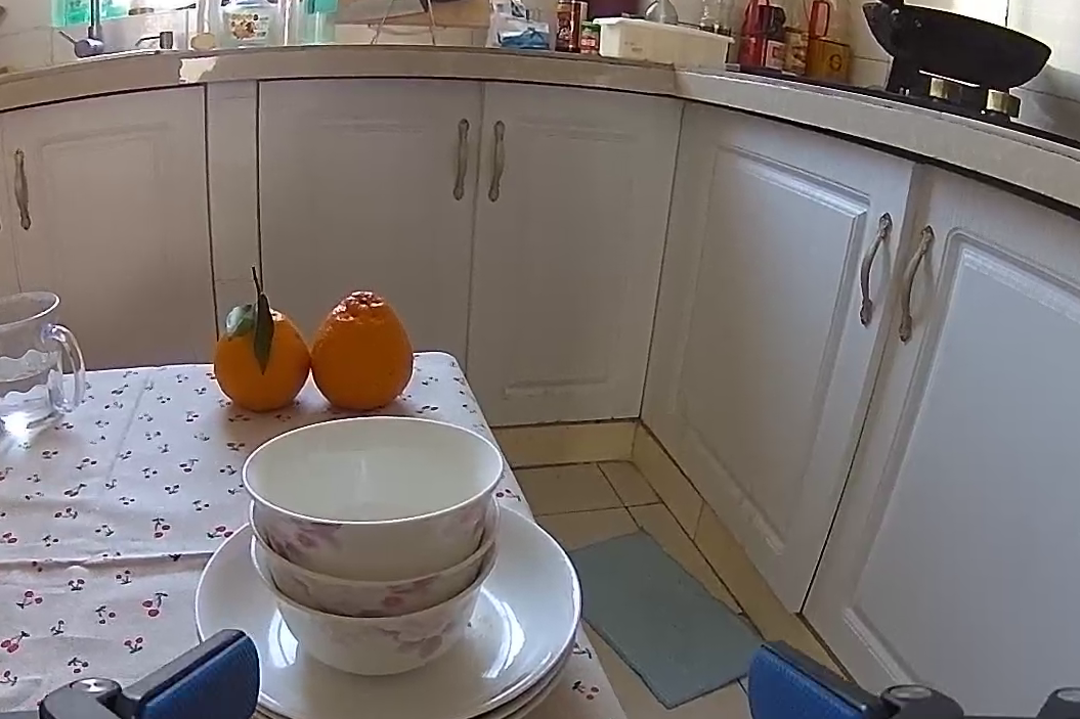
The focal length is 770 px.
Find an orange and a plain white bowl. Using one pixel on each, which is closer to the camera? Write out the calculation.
Orange: at (358, 353), depth ~ 56.6 cm
Plain white bowl: at (392, 643), depth ~ 29.9 cm
Depths: 29.9 < 56.6
Answer: plain white bowl
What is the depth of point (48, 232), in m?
1.09
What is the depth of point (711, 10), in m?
1.33
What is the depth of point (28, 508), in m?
0.44
